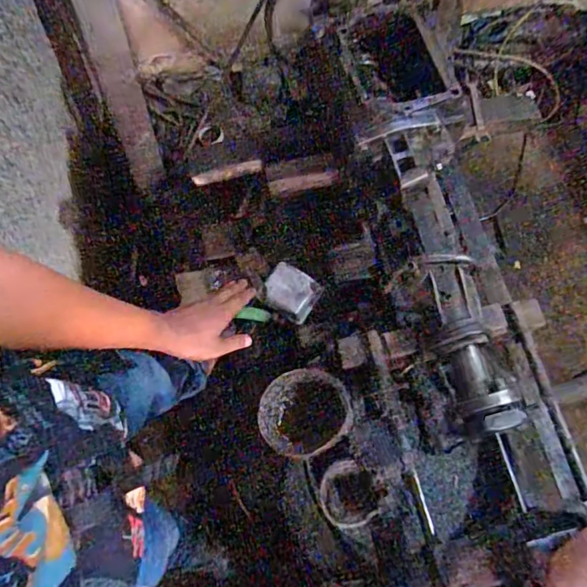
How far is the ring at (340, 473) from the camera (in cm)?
67.2
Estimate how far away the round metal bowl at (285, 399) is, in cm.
69.7
